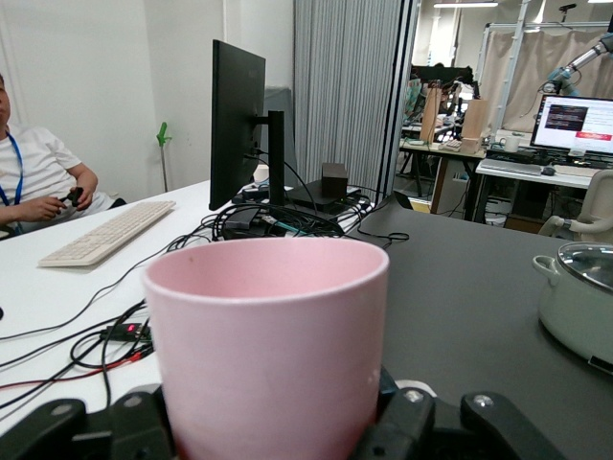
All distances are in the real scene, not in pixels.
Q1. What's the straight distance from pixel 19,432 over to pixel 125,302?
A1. 66.3 cm

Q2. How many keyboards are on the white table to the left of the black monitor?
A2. One keyboard

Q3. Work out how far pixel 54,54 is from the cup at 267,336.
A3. 239.9 cm

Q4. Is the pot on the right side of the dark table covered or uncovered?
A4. The pot is covered with a lid.

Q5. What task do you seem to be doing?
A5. You seem to be picking up or moving a pink cup with your gripper.

